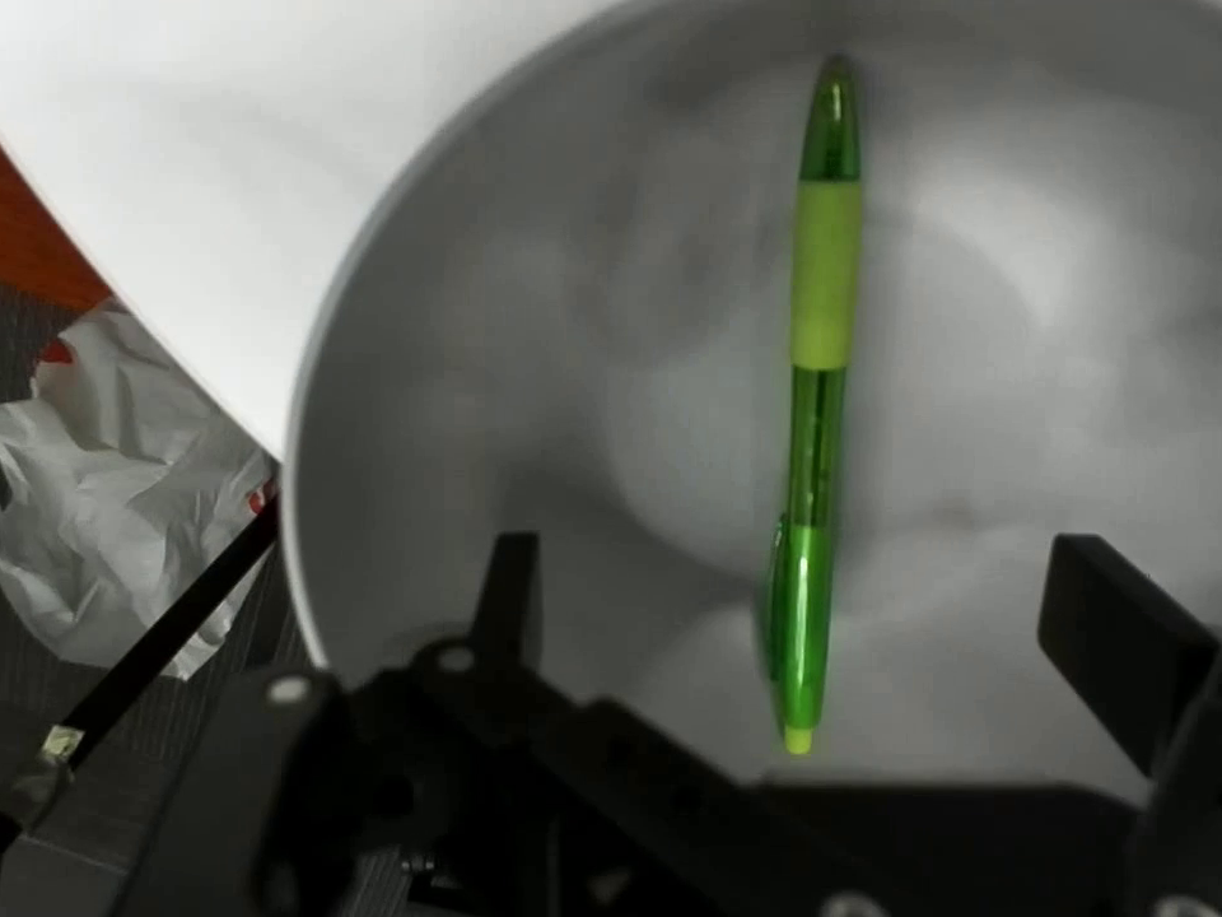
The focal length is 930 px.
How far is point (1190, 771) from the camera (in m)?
0.09
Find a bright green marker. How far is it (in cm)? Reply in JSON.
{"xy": [814, 434], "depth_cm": 17.4}
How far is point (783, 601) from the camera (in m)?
0.19
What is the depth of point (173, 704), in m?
1.22
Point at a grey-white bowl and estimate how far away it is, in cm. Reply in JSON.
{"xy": [558, 320], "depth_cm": 17.1}
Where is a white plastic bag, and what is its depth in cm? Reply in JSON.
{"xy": [124, 497], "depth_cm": 80.0}
